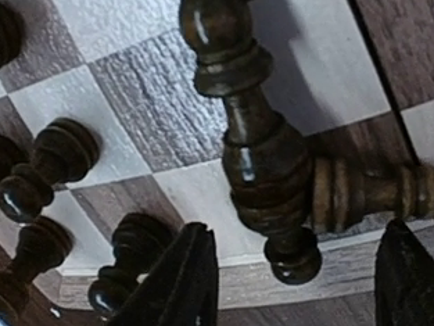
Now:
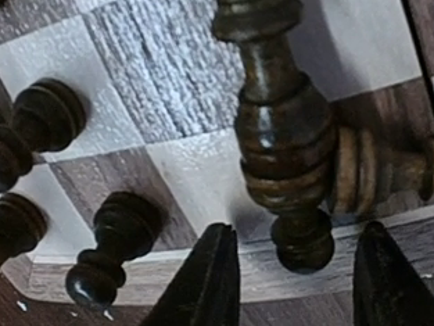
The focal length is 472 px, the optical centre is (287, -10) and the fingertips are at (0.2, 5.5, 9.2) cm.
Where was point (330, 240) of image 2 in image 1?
[317, 254]
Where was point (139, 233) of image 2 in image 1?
[151, 249]
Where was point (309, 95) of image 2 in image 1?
[284, 135]
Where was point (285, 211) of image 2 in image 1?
[272, 233]
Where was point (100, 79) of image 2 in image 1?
[108, 118]
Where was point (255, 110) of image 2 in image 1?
[237, 151]
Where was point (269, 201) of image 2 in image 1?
[257, 226]
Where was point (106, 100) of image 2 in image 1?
[115, 136]
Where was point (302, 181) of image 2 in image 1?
[282, 209]
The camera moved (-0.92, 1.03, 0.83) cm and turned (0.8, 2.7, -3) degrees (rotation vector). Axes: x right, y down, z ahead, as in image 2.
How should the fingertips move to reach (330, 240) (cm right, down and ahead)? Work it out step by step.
In image 1: (317, 254)
Lens distortion: large, but it mostly cancels out here
Without the rotation = (317, 254) rotated by (-0.8, -2.7, 3) degrees = (281, 263)
Disparity in x = 281 - 330 = -49 px
Pixels from centre = 281 - 287 = -6 px
Depth = (focal length * move right - pixels from centre * move ahead) / disparity = (472 * (-0.92) - (-6) * 0.83) / (-49) = (-434.24 - (-4.98)) / (-49) = -429.26 / (-49) = 8.8 cm
Right of the camera ≈ 0.9 cm
Down from the camera ≈ 5.1 cm
Offset = (right, down, depth) - fingertips = (0.9, 5.1, 8.8) - (0.2, 5.5, 9.2) = (0.7, -0.4, -0.4) cm
Would closing now pinch that exact spot? yes
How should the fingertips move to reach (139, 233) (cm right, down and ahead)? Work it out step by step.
In image 1: (151, 249)
Lens distortion: too large to triangulate
Estimated depth ≈ 9.1 cm
Right of the camera ≈ -3.2 cm
Down from the camera ≈ 5.3 cm
Offset = (right, down, depth) - fingertips = (-3.2, 5.3, 9.1) - (0.2, 5.5, 9.2) = (-3.4, -0.2, -0.1) cm
Would closing now pinch that exact spot? maybe
